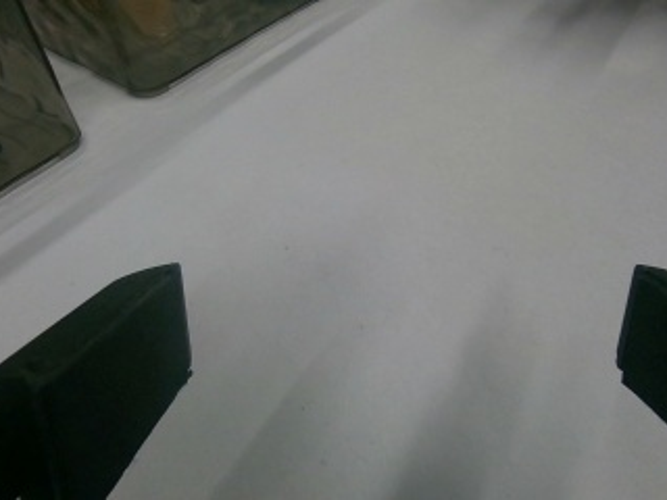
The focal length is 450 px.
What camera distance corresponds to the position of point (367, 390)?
0.432ft

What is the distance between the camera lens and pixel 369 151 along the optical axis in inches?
7.70

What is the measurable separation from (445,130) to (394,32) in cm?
8.9

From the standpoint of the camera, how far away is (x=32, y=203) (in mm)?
167

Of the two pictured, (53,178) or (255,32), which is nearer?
(53,178)

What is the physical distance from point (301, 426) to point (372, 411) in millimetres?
20

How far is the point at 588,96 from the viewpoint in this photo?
23.4 centimetres

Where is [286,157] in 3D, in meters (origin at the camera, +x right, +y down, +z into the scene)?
(-0.019, -0.039, 0.190)

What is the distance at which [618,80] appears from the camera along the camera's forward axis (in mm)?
246

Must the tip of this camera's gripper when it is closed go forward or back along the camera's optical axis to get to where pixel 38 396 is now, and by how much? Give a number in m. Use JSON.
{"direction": "back", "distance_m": 0.061}

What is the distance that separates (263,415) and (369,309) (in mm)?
46

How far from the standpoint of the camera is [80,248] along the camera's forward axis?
0.513ft

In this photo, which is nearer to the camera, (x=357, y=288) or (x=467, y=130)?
(x=357, y=288)

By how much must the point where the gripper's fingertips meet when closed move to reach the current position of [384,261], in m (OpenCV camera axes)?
(0.001, -0.002, 0.048)

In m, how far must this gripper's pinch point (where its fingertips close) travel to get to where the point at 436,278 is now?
0.05

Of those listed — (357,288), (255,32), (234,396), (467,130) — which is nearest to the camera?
(234,396)

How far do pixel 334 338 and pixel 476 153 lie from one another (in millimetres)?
112

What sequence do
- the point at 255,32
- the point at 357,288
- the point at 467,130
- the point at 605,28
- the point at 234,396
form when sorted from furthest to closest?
the point at 605,28 > the point at 255,32 > the point at 467,130 > the point at 357,288 > the point at 234,396

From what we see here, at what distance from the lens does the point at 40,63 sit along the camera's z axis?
159 millimetres

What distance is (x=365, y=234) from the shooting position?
0.547 ft

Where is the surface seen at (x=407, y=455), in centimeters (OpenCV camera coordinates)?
(2.0, 5.6, 12.1)

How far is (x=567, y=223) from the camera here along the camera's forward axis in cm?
17.7

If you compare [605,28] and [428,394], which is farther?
[605,28]

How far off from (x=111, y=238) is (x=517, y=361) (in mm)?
142

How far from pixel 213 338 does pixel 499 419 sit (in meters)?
0.09

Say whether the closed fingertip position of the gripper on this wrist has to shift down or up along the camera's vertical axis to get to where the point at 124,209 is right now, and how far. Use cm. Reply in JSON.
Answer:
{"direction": "up", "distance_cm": 2.1}

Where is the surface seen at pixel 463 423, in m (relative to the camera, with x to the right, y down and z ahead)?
(0.037, 0.050, 0.127)
